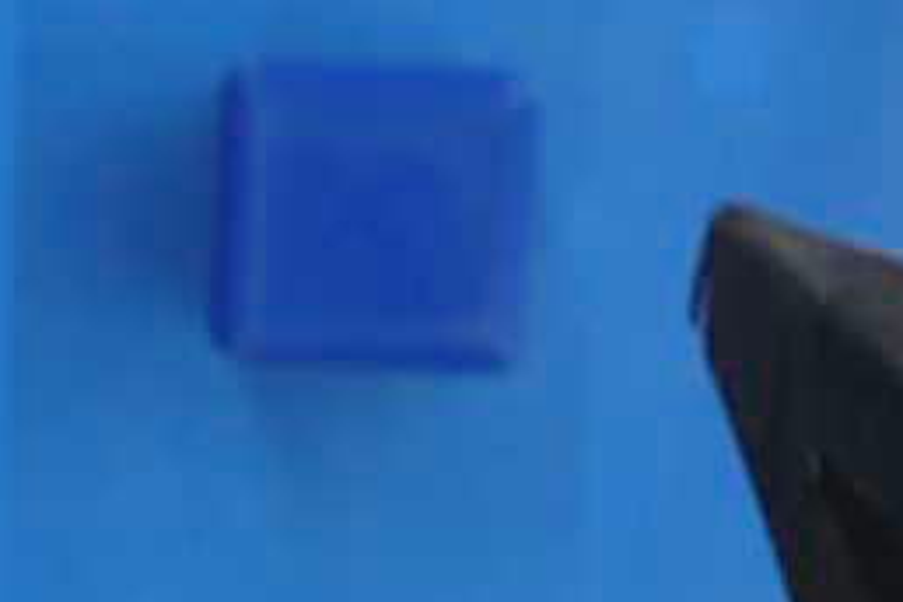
Before I do anything, I need to know how wide the blue block is. Tell me briefly.
Answer:
Roughly 3.9cm.
